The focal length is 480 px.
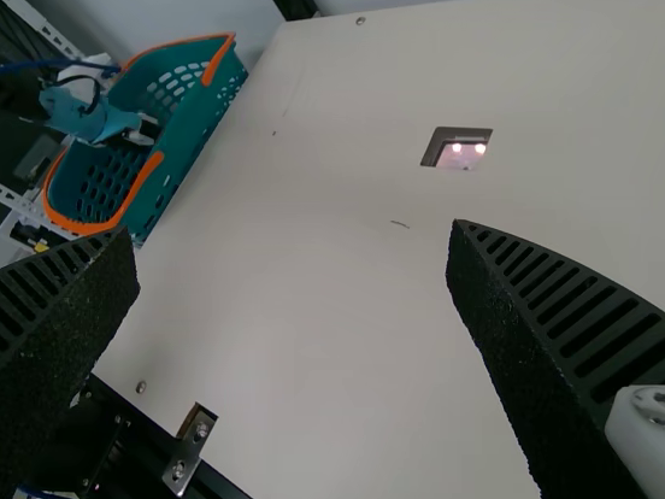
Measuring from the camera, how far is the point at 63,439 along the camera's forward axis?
0.49m

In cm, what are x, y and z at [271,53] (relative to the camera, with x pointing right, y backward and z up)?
(-9.6, -73.8, 30.9)

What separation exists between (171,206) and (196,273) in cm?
14.5

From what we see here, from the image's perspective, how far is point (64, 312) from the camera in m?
0.09

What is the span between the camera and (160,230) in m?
0.66

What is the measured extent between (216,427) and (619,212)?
40.7cm

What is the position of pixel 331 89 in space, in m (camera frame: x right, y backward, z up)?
(-0.001, -0.623, 0.212)

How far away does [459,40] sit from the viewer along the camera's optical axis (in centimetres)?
55.2

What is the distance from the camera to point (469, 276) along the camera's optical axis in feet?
0.36

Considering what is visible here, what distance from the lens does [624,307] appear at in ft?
0.26

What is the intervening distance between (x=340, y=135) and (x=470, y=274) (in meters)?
0.49

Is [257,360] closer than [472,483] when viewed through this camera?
No

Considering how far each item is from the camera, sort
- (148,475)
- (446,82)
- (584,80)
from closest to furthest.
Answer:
(584,80) < (148,475) < (446,82)

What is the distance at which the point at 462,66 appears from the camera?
0.53 meters

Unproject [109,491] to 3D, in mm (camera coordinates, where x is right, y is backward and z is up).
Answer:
(-242, -506, -262)

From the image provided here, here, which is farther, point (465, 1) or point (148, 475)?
point (465, 1)

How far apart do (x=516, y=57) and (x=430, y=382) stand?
35.1cm

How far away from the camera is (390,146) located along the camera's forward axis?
526 millimetres

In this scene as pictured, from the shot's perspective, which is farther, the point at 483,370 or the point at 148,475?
the point at 148,475

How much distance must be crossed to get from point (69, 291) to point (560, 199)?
402mm

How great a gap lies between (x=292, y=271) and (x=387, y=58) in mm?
303

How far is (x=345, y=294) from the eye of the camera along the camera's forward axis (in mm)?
465

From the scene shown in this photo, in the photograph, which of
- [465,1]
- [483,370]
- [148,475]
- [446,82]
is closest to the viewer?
[483,370]
